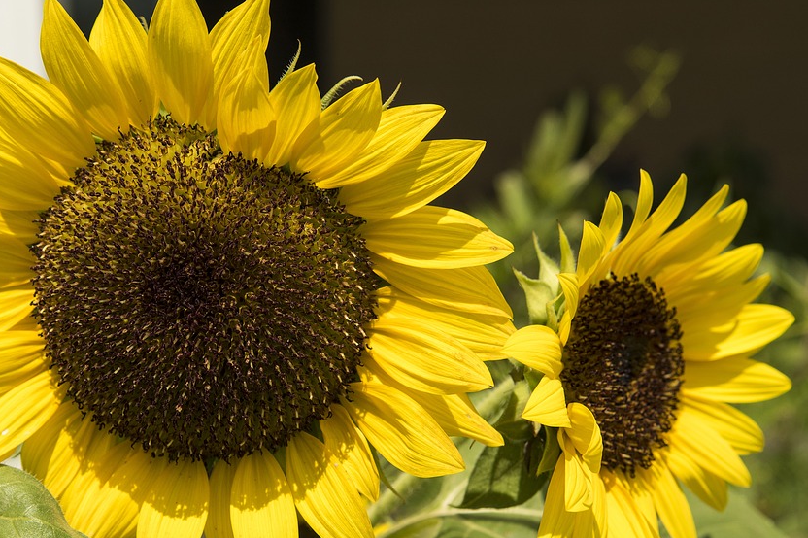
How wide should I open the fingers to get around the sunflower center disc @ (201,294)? 0.097 m
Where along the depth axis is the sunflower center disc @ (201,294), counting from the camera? 0.459 m
